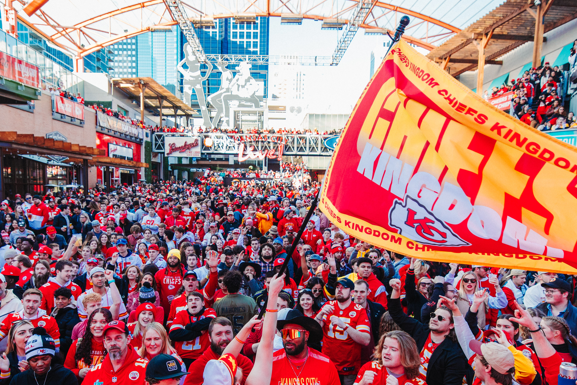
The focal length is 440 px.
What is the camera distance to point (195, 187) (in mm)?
31576

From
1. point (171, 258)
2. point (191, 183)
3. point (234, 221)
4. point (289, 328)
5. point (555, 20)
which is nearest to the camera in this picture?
point (289, 328)

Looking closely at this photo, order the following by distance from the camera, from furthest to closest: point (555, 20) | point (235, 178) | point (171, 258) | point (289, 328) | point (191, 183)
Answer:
point (235, 178) > point (191, 183) > point (555, 20) > point (171, 258) > point (289, 328)

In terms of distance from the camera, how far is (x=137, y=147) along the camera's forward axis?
40945 mm

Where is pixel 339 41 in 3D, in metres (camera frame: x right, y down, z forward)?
(4.41, -13.47, 41.67)

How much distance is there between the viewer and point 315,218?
13541 millimetres

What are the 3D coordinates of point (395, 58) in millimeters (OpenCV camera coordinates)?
(710, -892, 3145)

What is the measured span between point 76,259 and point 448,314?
7124 mm

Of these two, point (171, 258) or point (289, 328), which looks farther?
point (171, 258)

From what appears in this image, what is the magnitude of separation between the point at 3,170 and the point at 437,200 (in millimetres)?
25141

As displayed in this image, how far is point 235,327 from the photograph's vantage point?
4996mm

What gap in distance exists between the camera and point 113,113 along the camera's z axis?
35366 millimetres

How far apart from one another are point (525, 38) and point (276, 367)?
1023 inches

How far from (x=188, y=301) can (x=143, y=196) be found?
1757 centimetres

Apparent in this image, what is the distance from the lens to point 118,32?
4157 centimetres

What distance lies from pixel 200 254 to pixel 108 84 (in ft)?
121

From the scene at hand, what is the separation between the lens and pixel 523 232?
95.2 inches

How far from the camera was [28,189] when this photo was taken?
2454 centimetres

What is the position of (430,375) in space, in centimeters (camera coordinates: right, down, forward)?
(123, 162, 380)

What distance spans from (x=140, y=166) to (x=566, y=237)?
114 feet

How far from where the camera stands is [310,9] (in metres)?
38.6

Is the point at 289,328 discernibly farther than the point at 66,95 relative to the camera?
No

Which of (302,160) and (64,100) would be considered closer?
(64,100)
